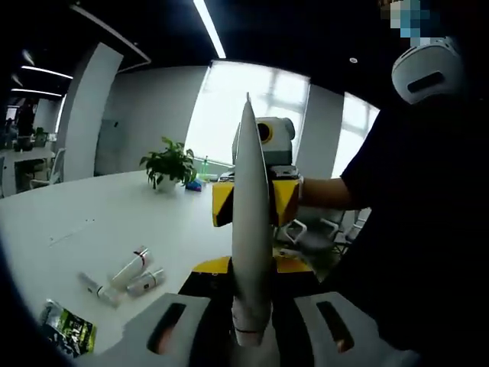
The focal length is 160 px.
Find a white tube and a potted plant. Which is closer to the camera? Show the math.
White tube: at (252, 228), depth ≈ 9.0 cm
Potted plant: at (169, 167), depth ≈ 92.5 cm
Compare the depths: 9.0 < 92.5
Closer to the camera: white tube
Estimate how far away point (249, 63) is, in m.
2.24
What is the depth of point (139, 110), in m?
2.41
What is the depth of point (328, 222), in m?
1.84
